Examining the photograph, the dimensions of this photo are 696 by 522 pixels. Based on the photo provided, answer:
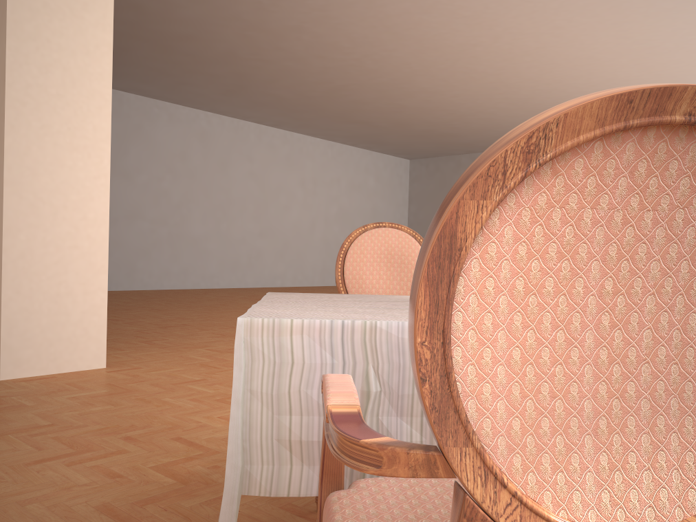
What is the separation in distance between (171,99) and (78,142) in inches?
372

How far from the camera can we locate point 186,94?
12373 mm

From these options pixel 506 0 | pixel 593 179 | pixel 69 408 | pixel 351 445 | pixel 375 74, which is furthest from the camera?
pixel 375 74

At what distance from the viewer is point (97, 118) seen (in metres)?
4.02

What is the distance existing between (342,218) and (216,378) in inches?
536

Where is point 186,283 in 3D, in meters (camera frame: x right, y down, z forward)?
(-3.58, 0.50, 13.48)

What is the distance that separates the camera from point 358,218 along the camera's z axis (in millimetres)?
17829

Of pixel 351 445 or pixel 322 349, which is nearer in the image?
pixel 351 445

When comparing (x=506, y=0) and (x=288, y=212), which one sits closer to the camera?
(x=506, y=0)

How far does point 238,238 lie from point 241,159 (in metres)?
1.88

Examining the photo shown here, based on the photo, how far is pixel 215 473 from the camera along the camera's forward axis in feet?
7.14

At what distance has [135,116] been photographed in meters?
12.5

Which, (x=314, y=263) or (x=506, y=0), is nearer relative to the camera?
(x=506, y=0)

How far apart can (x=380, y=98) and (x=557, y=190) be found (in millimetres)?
12152

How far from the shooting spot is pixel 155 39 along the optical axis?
9.24m

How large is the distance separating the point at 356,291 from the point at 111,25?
2943 millimetres

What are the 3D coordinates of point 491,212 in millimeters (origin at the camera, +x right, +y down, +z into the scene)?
(115, -39, 491)

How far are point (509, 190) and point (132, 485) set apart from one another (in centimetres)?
195

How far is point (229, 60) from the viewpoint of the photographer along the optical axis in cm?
1012

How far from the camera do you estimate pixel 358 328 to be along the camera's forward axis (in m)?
1.05

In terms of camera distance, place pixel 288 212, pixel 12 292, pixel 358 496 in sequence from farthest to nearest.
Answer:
pixel 288 212
pixel 12 292
pixel 358 496

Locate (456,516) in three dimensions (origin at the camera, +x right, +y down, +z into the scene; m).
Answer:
(0.10, 0.23, 0.54)

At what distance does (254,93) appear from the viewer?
1212cm
